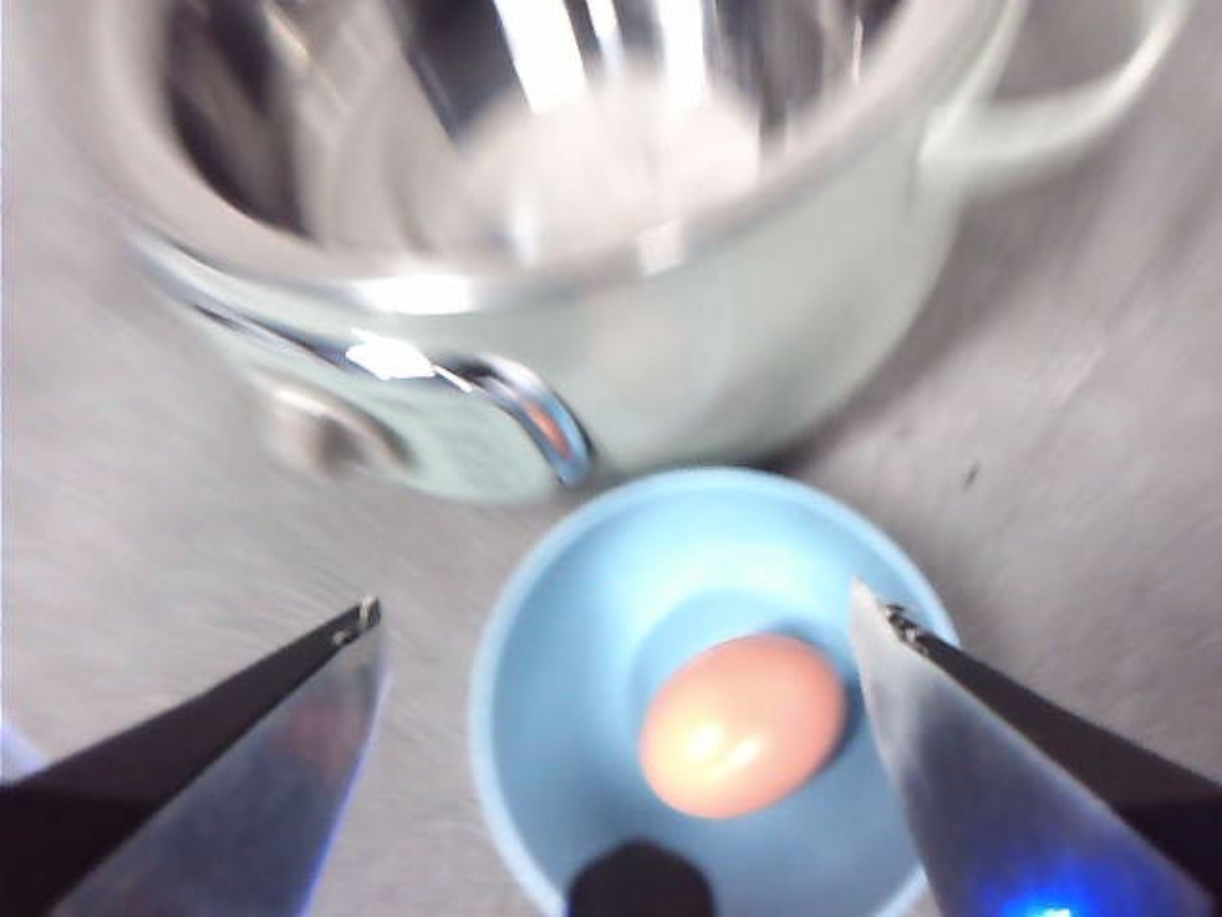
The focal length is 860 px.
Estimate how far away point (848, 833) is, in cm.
22.2
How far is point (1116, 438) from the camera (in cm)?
27.4
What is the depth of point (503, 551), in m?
0.29
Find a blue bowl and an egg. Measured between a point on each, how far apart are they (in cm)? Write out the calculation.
Blue bowl: pixel (556, 631), depth: about 24.0 cm
Egg: pixel (745, 725), depth: about 22.2 cm
Offset across the image: about 5.4 cm
Depth offset = 24.0 - 22.2 = 1.8 cm
Distance = sqrt(offset across the image^2 + depth offset^2) = sqrt(5.4^2 + 1.8^2) = 5.7 cm
